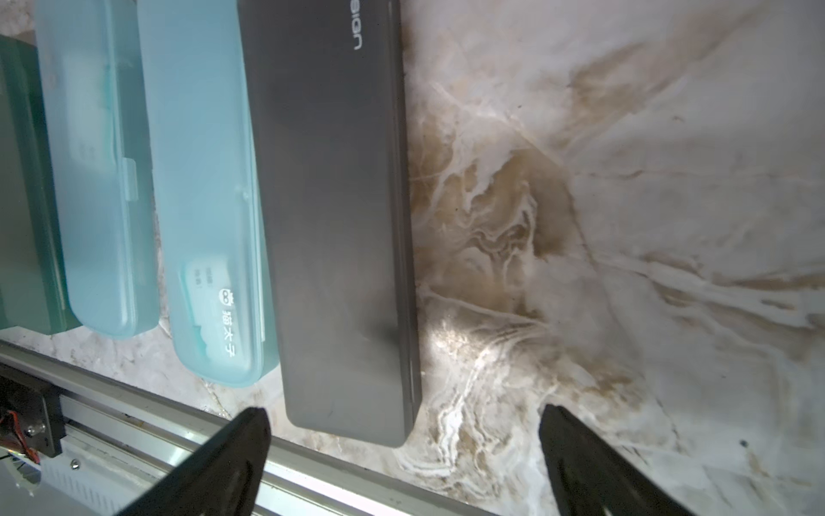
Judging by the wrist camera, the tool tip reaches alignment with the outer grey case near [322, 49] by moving up.
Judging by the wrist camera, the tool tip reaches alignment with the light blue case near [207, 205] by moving up.
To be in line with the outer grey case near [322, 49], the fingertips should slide 1.4 inches left.
